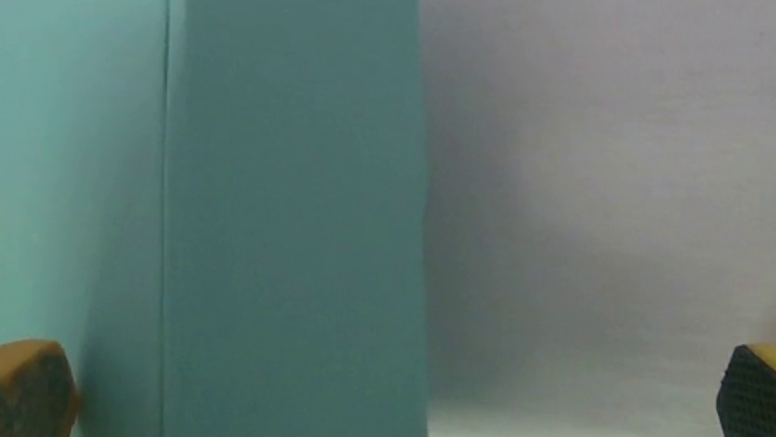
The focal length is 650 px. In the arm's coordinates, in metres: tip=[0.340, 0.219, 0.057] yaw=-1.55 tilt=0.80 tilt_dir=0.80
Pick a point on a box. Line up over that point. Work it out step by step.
Box: at (239, 204)
Where the gripper would land: (399, 382)
Error right in the image ~ -0.007 m
Error up in the image ~ 0.026 m
Image right, in the arm's axes = (cos(yaw), sin(yaw)) = (cos(-1.55), sin(-1.55)) = (0.021, -1.000)
Image up, in the arm's axes = (-sin(yaw), cos(yaw)) = (1.000, 0.021)
Move = error right * image right + error up * image up = -0.007 * (0.021, -1.000) + 0.026 * (1.000, 0.021) = (0.026, 0.008) m
Goal = tip + move = (0.340, 0.219) + (0.026, 0.008) = (0.366, 0.227) m
Distance to move = sqrt(0.026**2 + 0.008**2) = 0.027 m
Lined up before the move (within 0.02 m)? 0.027 >= 0.02, so no
